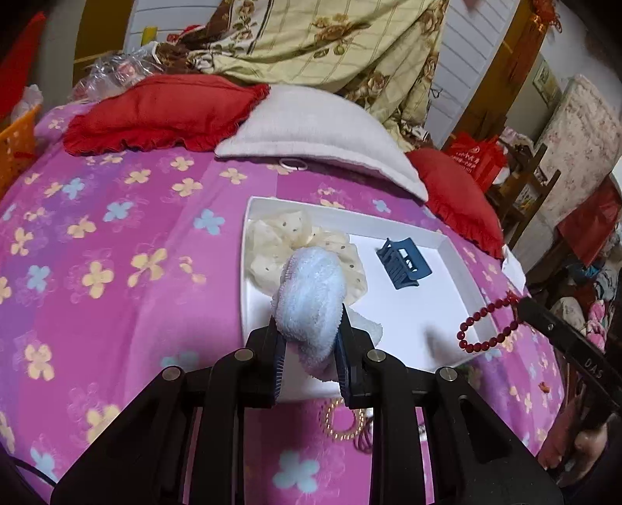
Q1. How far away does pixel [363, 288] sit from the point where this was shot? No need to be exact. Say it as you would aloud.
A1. Two hundred thirty-eight millimetres

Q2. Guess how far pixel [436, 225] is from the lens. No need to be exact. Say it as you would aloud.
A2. Four hundred forty-eight millimetres

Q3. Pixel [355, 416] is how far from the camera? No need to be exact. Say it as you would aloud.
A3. One hundred seventy millimetres

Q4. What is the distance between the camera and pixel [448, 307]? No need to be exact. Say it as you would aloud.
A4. Three hundred millimetres

